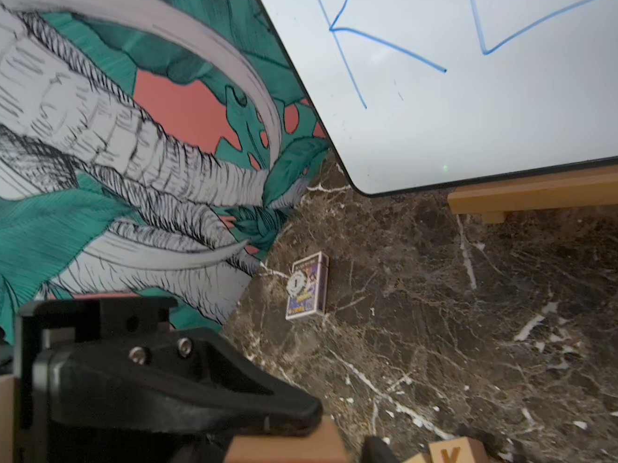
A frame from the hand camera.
1. Along the direction of approach, how far does the whiteboard located at (x=464, y=78) lie ahead of the tips? Answer in cm.
20.0 cm
2. What is the fingertip distance to the block located at (x=460, y=461)? Answer in cm.
19.6 cm
3. Tell me whether the whiteboard located at (x=464, y=78) is left or right of the end effector.
right
